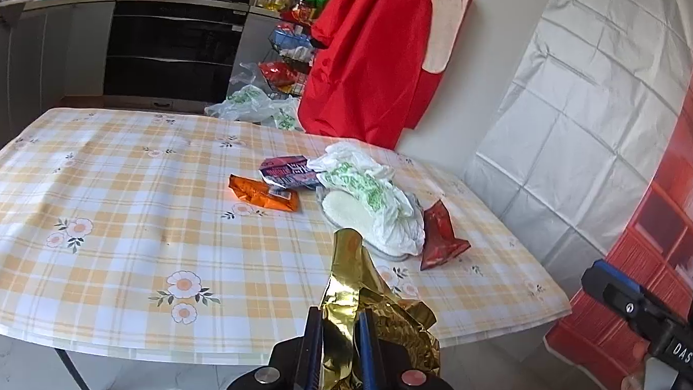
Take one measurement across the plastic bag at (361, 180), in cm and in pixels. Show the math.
Physical span ~ 21.8 cm
Endpoints: (328, 146), (423, 244)
Span in the image = sqrt((423 - 328)**2 + (244 - 146)**2) = 136 px
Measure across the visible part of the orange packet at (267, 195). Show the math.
Physical span ~ 11.3 cm
Endpoints: (229, 186), (298, 203)
Span in the image = sqrt((298 - 229)**2 + (203 - 186)**2) = 71 px
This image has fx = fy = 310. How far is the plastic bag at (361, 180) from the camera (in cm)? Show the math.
Depth = focal length * physical span / span in the image = 310 * 21.8 / 136 = 49.7 cm
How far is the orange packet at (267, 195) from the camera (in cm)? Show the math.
Depth = focal length * physical span / span in the image = 310 * 11.3 / 71 = 49.3 cm
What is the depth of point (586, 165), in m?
0.716
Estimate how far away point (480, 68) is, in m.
0.756
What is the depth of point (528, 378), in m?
0.990
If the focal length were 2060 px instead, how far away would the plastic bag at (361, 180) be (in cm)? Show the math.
Depth = focal length * physical span / span in the image = 2060 * 21.8 / 136 = 330.2 cm
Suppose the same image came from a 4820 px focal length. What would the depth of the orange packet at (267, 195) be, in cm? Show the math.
Depth = focal length * physical span / span in the image = 4820 * 11.3 / 71 = 767.1 cm
